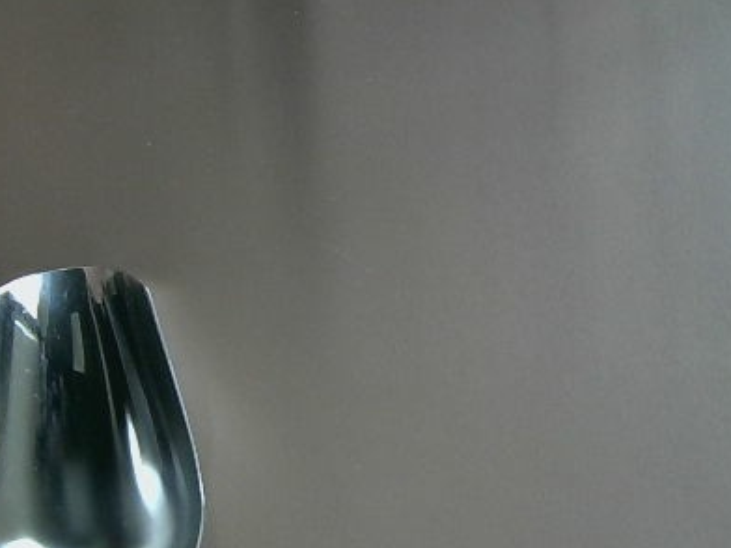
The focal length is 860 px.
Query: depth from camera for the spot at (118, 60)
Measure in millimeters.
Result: The depth is 363 mm.
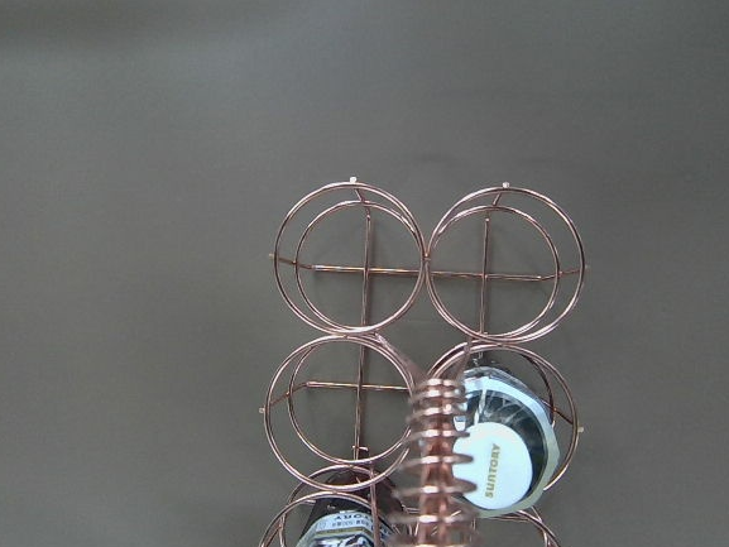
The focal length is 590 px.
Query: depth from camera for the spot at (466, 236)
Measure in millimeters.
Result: The depth is 443 mm.
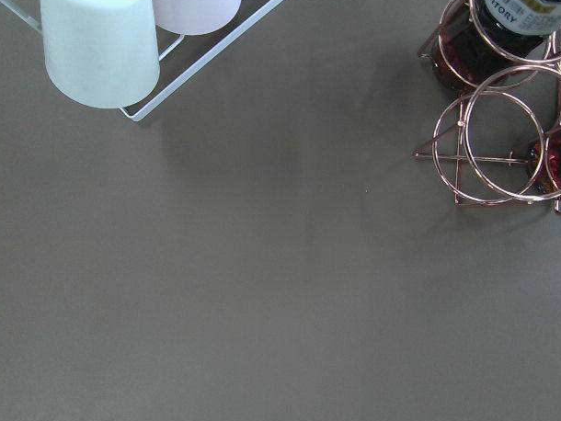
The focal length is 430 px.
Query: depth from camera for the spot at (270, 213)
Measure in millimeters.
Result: The depth is 386 mm.
